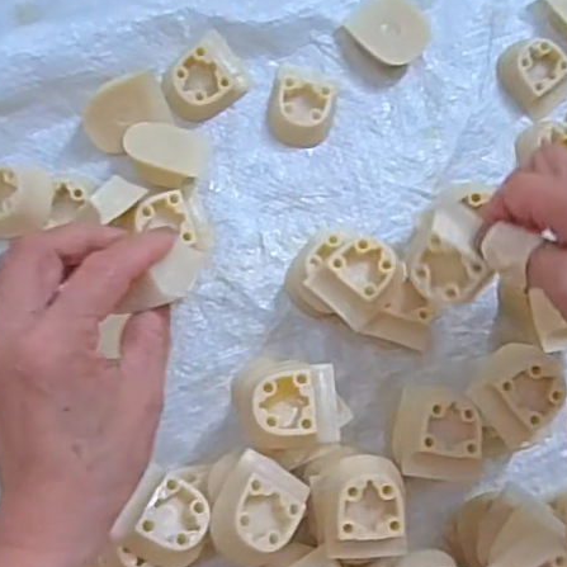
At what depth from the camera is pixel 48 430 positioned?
251mm

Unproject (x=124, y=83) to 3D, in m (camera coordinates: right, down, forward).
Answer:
(-0.085, -0.107, 0.392)

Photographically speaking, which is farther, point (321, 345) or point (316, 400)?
point (321, 345)

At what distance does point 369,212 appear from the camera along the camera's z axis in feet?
1.39

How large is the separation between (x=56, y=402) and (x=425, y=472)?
0.19 metres

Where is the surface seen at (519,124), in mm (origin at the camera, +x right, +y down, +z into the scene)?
(144, -97, 445)

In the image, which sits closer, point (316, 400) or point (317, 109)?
point (316, 400)

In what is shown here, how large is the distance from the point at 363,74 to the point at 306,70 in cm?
3.5

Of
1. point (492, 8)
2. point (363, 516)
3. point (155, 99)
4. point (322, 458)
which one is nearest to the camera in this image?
point (363, 516)

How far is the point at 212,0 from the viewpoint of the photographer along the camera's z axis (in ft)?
1.41

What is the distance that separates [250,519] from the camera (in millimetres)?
331

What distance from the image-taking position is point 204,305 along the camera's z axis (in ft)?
1.33

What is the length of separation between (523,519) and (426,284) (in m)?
0.13

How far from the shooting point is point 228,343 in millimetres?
406

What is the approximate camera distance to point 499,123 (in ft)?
1.45

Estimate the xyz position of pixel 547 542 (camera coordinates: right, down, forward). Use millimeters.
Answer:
(126, 123, 340)

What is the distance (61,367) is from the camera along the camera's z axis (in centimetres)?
24.8

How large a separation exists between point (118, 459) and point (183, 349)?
0.458ft

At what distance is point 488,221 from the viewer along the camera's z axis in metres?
0.32

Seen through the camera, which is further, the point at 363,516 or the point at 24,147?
the point at 24,147

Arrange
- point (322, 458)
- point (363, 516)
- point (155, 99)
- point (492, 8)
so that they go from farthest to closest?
1. point (492, 8)
2. point (155, 99)
3. point (322, 458)
4. point (363, 516)

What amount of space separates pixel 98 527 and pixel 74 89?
0.826 ft

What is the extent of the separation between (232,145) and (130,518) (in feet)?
0.71
